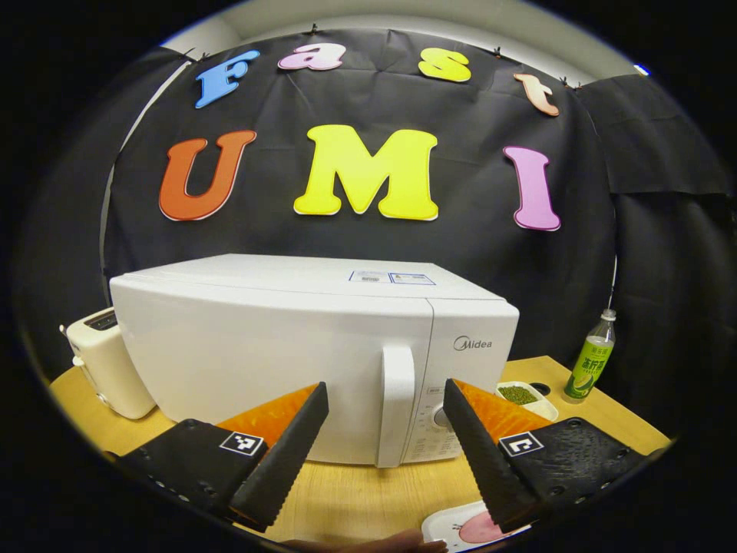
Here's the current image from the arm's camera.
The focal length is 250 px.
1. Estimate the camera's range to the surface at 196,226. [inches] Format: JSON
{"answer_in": 20}
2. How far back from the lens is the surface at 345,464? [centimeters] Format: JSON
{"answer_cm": 20}
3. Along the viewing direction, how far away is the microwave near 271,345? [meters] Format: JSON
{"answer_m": 0.16}
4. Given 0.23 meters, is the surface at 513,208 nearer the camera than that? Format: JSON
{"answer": false}
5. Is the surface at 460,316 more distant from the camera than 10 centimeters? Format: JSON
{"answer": true}
